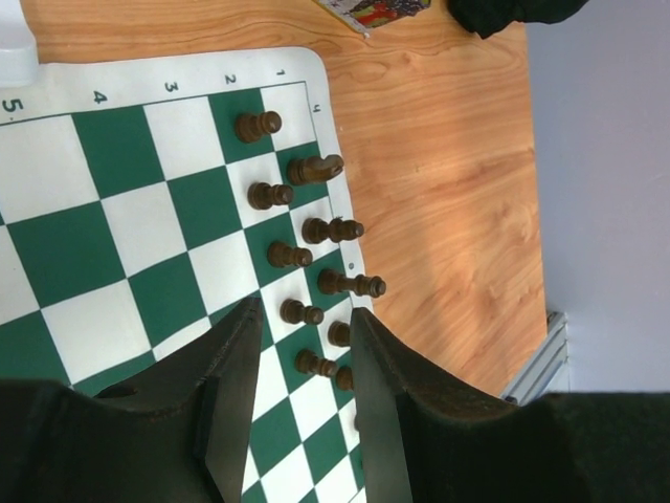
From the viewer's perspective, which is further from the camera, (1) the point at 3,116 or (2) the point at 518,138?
(2) the point at 518,138

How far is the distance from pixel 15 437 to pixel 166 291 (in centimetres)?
20.3

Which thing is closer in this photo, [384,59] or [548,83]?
[384,59]

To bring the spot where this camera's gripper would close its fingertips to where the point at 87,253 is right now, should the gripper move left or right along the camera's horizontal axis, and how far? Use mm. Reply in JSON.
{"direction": "left", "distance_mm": 100}

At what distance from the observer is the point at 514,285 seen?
0.55 m

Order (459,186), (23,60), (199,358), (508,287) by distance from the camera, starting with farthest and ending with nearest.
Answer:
(508,287)
(459,186)
(23,60)
(199,358)

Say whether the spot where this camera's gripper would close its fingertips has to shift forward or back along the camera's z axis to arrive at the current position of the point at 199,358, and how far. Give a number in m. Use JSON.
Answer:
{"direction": "back", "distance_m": 0.059}

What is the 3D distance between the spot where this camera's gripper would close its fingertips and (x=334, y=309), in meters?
0.17

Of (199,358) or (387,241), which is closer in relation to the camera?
(199,358)

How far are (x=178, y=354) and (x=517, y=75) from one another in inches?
21.62

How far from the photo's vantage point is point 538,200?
65.6cm

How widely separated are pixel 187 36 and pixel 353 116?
0.434 feet

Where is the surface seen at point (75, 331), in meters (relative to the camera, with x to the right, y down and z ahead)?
(-0.114, 0.035, 0.191)

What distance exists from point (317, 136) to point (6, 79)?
0.18m

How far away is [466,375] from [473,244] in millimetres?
134

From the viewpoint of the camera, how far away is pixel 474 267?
0.47 meters

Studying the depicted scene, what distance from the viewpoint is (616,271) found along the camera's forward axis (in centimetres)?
62.9

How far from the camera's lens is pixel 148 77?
8.32 inches

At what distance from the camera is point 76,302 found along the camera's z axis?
0.19 metres

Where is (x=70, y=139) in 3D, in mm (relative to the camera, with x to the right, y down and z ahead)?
(-113, -48, 186)

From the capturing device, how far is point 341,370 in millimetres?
322

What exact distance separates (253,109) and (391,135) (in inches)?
5.32

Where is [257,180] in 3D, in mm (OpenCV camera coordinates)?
(-46, -41, 262)

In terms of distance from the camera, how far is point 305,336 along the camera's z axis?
29.6 centimetres

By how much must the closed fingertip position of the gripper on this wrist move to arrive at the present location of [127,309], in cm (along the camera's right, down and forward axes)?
(-8.8, 0.8, 5.9)

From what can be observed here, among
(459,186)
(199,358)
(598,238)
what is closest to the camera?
(199,358)

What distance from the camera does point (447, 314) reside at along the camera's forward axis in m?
0.43
